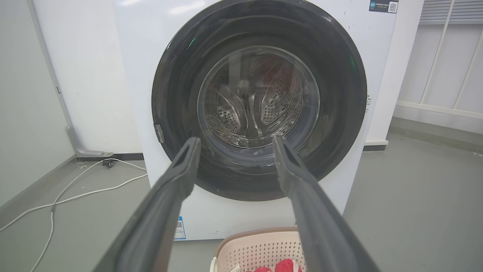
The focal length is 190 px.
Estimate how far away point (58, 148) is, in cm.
98.0
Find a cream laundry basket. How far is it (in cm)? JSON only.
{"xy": [260, 242], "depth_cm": 53.5}
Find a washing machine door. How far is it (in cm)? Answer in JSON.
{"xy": [339, 95], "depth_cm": 42.2}
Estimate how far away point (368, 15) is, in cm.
38.5
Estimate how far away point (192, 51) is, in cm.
37.6
